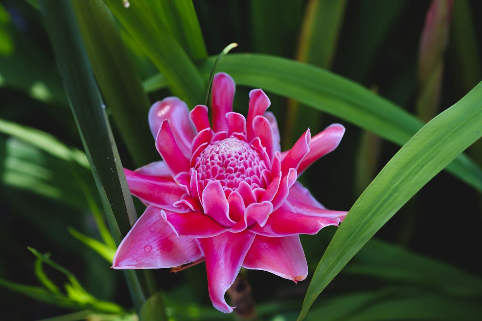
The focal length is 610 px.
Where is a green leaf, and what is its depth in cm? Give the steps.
Position in the image: (94, 245)
Edge pixels: (68, 228), (113, 256)
Size in the image = sqrt((113 - 68)**2 + (256 - 228)**2) = 53 px
True size ~ 3.8 cm
Distance = focal length * true size / size in the image = 610 * 3.8 / 53 = 43.7 cm
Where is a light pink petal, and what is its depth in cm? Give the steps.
Position in the image: (292, 224)
Edge pixels: (249, 230), (339, 221)
Size in the image = sqrt((339 - 249)**2 + (230 - 221)**2) = 90 px
True size ~ 4.6 cm
Distance = focal length * true size / size in the image = 610 * 4.6 / 90 = 31.2 cm
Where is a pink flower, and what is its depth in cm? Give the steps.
Position in the image: (226, 192)
Edge pixels: (114, 257), (340, 125)
Size in the image = sqrt((340 - 114)**2 + (257 - 125)**2) = 262 px
True size ~ 13.6 cm
Distance = focal length * true size / size in the image = 610 * 13.6 / 262 = 31.7 cm
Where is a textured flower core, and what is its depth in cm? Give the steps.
Position in the image: (230, 164)
Edge pixels: (196, 160), (266, 168)
Size in the image = sqrt((266 - 196)**2 + (168 - 160)**2) = 70 px
True size ~ 3.7 cm
Distance = focal length * true size / size in the image = 610 * 3.7 / 70 = 32.2 cm
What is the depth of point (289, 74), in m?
0.418
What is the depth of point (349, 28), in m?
0.578
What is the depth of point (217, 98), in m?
0.352
